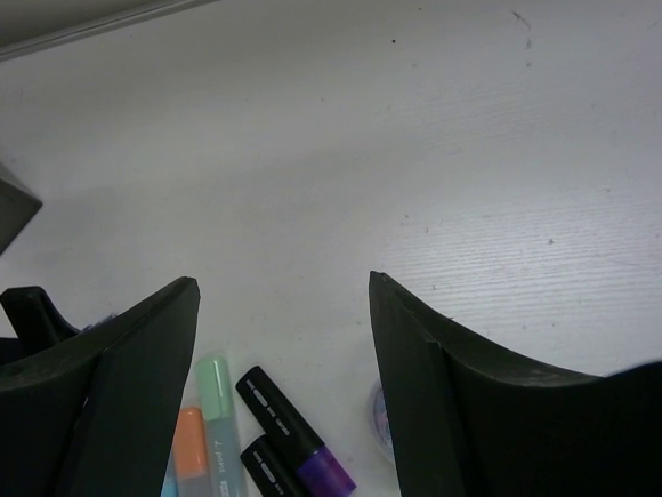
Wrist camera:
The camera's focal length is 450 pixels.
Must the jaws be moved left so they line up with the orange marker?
Yes.

